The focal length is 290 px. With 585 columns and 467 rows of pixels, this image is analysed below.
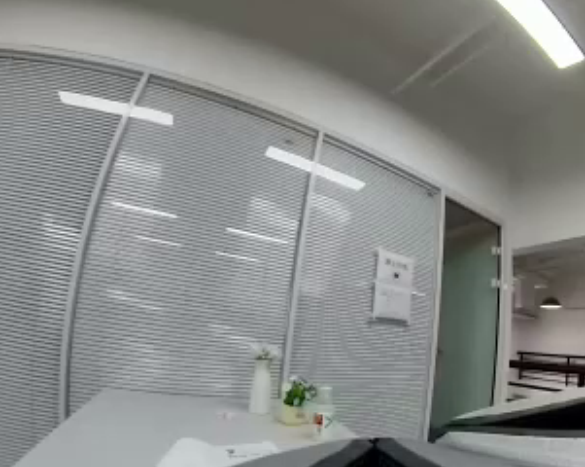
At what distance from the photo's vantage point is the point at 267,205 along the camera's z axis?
1.750 m

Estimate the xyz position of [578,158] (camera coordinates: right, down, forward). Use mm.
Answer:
(2632, -874, 1983)

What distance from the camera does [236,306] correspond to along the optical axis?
1.551 m

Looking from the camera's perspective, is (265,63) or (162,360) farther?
(265,63)

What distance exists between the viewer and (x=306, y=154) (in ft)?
6.306

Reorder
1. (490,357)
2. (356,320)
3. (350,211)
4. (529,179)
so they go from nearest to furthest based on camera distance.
(356,320) < (350,211) < (490,357) < (529,179)

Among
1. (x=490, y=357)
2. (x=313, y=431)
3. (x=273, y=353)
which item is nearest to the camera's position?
(x=313, y=431)

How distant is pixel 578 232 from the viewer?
1822 mm

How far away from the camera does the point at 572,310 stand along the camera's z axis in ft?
12.094

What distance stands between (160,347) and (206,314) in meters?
0.282

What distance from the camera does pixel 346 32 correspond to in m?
2.294

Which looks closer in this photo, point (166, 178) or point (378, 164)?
point (166, 178)

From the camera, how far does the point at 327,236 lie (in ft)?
5.979

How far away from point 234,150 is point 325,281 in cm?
93.5

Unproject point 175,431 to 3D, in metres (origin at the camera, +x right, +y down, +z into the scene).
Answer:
(-0.423, 0.626, 0.848)

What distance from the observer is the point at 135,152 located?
62.17 inches

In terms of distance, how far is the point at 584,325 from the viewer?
3.381 meters

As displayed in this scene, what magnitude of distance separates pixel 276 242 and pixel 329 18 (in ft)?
6.407

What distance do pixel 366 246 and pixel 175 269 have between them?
45.31 inches

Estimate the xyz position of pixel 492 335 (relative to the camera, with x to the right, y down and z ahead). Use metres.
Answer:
(1.857, 0.929, 2.203)

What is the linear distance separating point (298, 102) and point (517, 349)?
19.265ft

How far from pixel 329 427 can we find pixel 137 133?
68.08 inches

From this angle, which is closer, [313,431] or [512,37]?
[313,431]
